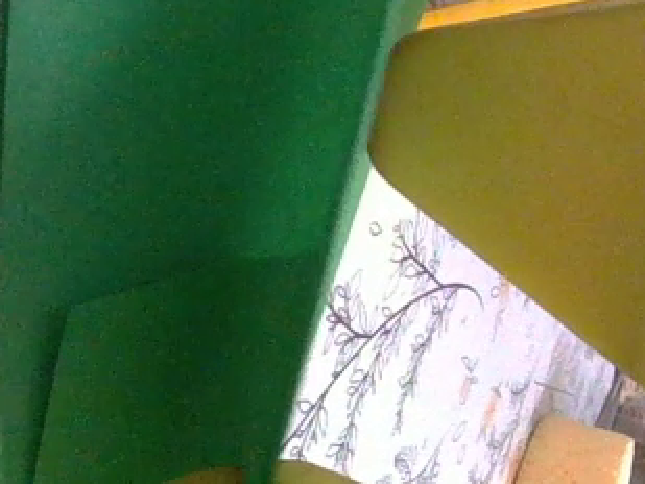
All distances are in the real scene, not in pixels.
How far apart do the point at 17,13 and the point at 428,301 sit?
0.452 feet

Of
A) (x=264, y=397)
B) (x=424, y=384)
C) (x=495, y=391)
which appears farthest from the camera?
(x=495, y=391)

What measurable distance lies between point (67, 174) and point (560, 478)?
0.980 ft

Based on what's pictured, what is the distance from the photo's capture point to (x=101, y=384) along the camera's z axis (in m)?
0.088

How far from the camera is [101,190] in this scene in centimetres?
8.3

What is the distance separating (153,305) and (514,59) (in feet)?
0.156

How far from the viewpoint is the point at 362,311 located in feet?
0.510

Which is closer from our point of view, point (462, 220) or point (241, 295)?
point (462, 220)

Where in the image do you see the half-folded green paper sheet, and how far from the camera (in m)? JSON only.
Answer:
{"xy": [193, 17], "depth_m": 0.090}

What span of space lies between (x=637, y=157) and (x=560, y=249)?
0.010 metres

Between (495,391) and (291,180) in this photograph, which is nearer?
(291,180)

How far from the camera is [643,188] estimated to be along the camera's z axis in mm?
68

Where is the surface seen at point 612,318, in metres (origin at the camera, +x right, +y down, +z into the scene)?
(0.024, 0.006, 0.071)

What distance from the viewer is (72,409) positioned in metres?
0.085

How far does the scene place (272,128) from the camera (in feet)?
0.340

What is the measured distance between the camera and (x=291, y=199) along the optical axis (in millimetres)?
105

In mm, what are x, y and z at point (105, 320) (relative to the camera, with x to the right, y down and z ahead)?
(-24, 9, 87)

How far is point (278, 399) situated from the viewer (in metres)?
0.098
